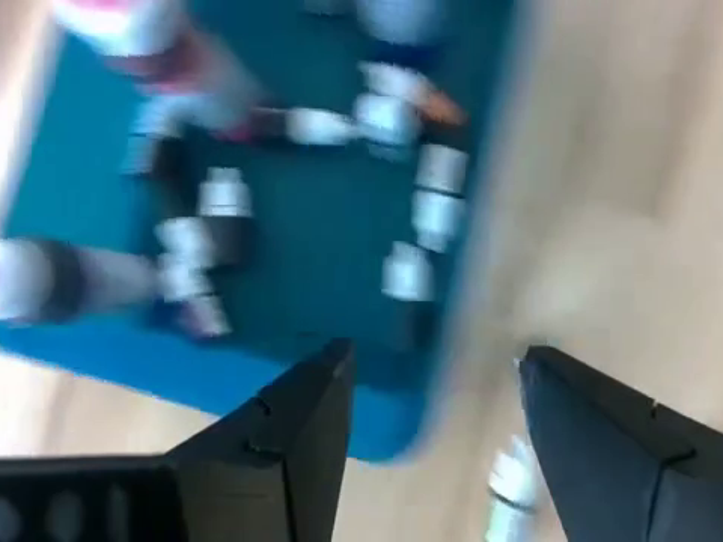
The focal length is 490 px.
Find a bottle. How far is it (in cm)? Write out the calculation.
Pixel: (29, 280)
Opposite edges: (33, 240), (33, 321)
Size in the image = 321 − 240 = 81 px
Physical size ≈ 3.0 cm
Distance from the camera = focal length × physical size / size in the image = 490 × 3.0 / 81 = 18.1 cm
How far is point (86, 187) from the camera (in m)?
0.27
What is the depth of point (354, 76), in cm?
27.1
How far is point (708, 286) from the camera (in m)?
0.24
